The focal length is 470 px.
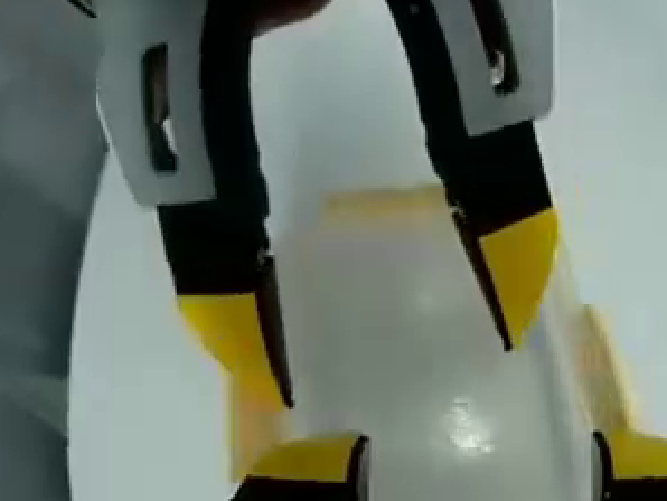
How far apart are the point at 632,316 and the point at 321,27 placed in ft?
1.02

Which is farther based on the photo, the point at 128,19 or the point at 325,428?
the point at 325,428

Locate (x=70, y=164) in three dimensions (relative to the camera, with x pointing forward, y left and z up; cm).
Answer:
(35.1, 22.6, 6.3)

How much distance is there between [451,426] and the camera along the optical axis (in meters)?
0.20

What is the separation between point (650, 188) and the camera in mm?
231

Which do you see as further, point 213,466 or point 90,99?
point 90,99

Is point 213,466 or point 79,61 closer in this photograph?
point 213,466

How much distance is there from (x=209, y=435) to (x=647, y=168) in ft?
0.96

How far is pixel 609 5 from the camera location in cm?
31.5

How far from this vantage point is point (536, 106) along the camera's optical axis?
0.306ft

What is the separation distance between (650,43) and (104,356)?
1.475 ft

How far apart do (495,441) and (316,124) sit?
21.9 centimetres

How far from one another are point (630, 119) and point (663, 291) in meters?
0.12

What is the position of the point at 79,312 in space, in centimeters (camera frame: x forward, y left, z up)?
(28.0, 17.1, -4.2)

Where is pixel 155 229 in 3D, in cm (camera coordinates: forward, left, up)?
(29.4, 11.7, 1.1)

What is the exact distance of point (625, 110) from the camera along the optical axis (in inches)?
10.26

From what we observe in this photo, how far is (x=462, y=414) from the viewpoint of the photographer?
205mm

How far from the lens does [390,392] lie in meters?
0.22

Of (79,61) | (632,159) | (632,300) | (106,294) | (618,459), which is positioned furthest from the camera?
(79,61)

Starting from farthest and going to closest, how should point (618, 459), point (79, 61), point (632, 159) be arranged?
point (79, 61) → point (632, 159) → point (618, 459)

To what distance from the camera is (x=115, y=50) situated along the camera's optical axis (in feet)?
0.30

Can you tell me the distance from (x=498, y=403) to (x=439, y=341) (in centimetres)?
4.2

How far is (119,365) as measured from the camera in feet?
0.84
